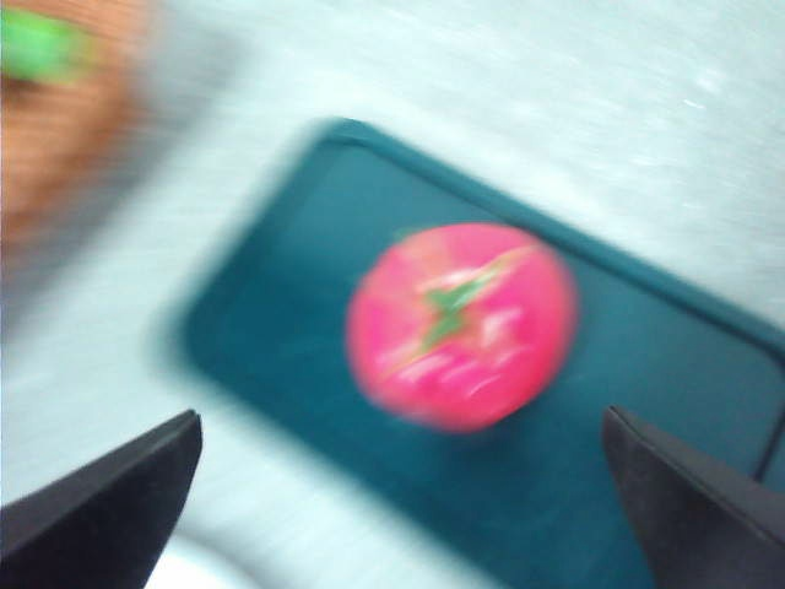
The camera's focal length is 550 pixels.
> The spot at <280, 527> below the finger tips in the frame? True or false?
True.
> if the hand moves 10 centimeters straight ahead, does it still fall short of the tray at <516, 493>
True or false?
False
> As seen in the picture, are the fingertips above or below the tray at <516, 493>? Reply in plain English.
The fingertips appear above the tray at <516, 493> in the picture.
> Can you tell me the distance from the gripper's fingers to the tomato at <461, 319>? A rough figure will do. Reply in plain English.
Straight-line range from the fingertips to the tomato at <461, 319>: 0.07 meters.
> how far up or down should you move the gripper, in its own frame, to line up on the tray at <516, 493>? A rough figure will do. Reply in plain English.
For the arm to point straight at the tray at <516, 493>, its up/down shift in the end effector's frame is 0.09 meters down.
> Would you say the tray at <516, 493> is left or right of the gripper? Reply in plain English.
To center on the tray at <516, 493>, the arm must translate right.
